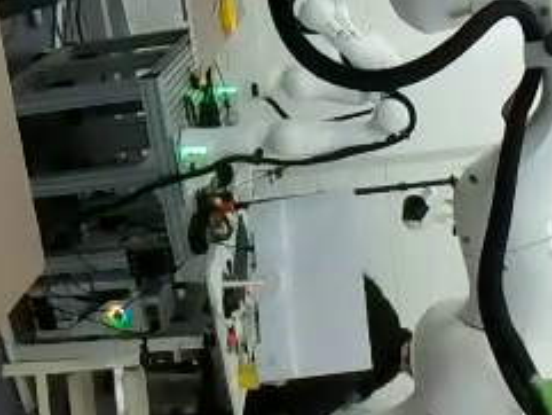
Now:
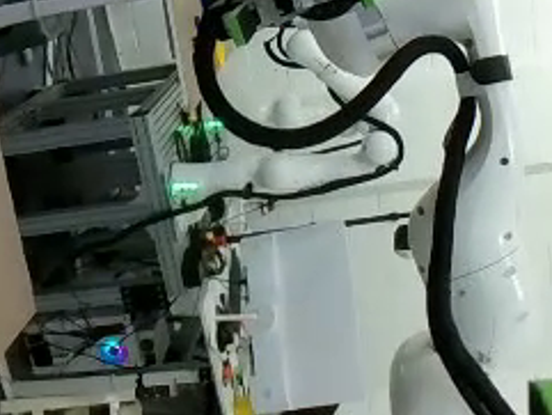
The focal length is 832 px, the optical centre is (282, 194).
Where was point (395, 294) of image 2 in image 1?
[400, 265]
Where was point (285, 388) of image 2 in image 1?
[290, 356]
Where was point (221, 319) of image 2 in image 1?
[227, 286]
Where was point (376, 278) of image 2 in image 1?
[382, 248]
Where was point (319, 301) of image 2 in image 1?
[326, 269]
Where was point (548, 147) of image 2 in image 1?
out of view
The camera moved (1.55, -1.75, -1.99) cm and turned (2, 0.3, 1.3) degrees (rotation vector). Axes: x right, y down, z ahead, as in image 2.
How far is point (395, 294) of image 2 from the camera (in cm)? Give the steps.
In image 1: (400, 265)
Lens distortion: small
Without the rotation = (400, 265) rotated by (-2, -0.3, -1.3) degrees = (398, 292)
Parallax in x = 398 − 395 = 3 px, too small to triangulate
Depth by eye ≈ 404.6 cm
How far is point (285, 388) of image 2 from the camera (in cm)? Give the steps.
In image 1: (290, 356)
Lens distortion: small
Without the rotation = (290, 356) rotated by (-2, -0.3, -1.3) degrees = (290, 386)
Parallax in x = 290 − 285 = 5 px, too small to triangulate
Depth by eye ≈ 253.0 cm
